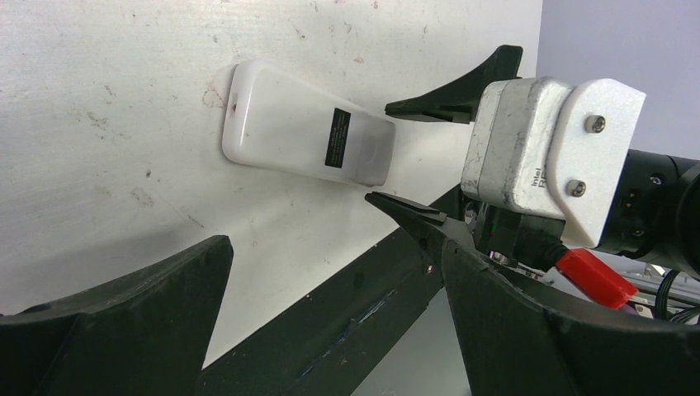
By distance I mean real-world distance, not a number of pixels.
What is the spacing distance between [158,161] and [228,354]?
0.409ft

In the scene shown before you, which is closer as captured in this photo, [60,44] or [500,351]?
[500,351]

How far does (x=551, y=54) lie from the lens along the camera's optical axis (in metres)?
0.662

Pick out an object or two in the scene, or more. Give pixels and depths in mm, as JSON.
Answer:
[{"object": "dark rail", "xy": [347, 314], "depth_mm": 309}, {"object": "remote control", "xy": [306, 136], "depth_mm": 211}]

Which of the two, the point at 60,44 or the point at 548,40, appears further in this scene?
the point at 548,40

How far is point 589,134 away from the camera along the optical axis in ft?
0.348

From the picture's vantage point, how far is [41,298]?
140 mm

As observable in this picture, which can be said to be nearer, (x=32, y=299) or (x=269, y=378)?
(x=32, y=299)

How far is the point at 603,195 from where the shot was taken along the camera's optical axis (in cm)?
11.4

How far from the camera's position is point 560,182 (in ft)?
0.349

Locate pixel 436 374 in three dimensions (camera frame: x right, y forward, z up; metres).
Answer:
(0.128, 0.513, -0.248)

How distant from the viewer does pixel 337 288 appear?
0.291m

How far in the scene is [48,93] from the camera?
13.1cm

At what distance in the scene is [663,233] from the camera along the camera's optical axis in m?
0.162

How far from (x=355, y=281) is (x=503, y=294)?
227 mm

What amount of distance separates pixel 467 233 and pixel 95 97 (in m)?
0.189

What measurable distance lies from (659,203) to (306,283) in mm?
209

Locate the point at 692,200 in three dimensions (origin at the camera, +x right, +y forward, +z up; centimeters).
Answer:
(14.0, 14.4, 0.1)
